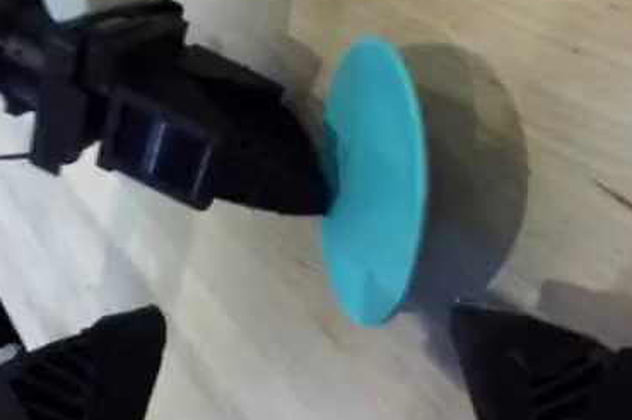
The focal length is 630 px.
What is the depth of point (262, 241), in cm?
35.1
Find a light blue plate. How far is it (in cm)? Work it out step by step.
Pixel: (373, 139)
Edge pixels: (372, 39), (378, 325)
Apparent size = √((378 − 372)² + (325 − 39)²) = 286 px
Actual size ≈ 10.9 cm
Depth = focal length × actual size / apparent size = 630 × 10.9 / 286 = 24.0 cm
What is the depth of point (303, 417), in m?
0.343
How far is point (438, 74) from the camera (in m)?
0.255
